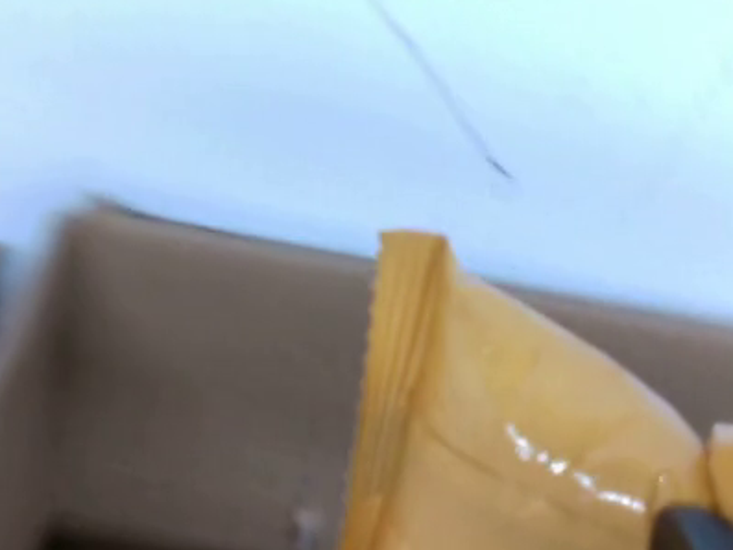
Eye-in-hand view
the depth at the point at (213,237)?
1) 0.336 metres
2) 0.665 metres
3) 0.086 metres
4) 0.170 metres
1) 0.336 metres
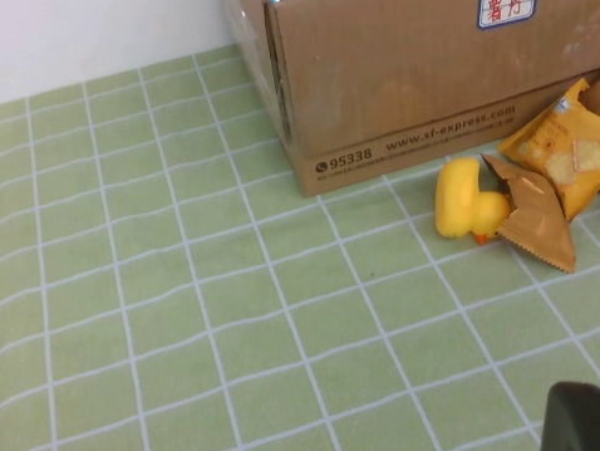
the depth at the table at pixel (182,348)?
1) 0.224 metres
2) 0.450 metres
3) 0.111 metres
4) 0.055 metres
2) 0.450 metres
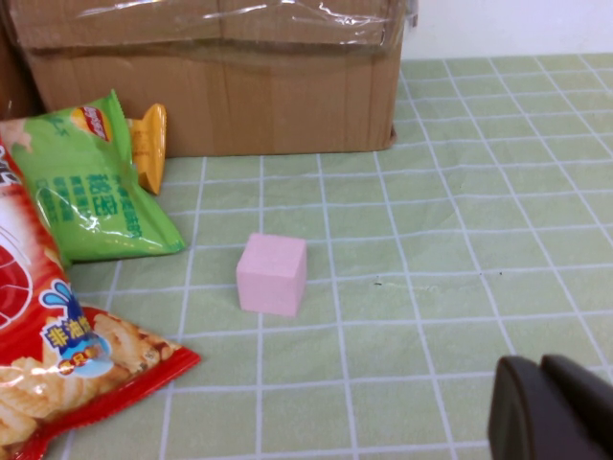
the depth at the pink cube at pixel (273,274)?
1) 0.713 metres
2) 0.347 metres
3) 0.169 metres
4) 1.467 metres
2) 0.347 metres
